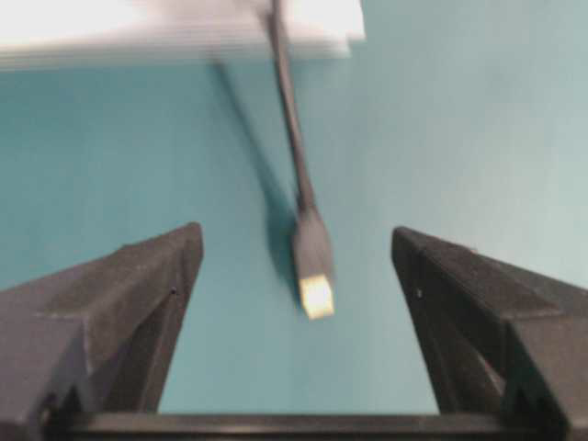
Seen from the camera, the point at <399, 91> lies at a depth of 26.1 centimetres.
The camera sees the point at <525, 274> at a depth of 11.5 centimetres.
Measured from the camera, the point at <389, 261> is 26.2 centimetres away.
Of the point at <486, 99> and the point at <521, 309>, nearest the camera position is the point at <521, 309>.
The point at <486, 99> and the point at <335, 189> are 8.3 centimetres apart.
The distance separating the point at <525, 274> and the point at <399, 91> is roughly 16.1 centimetres.
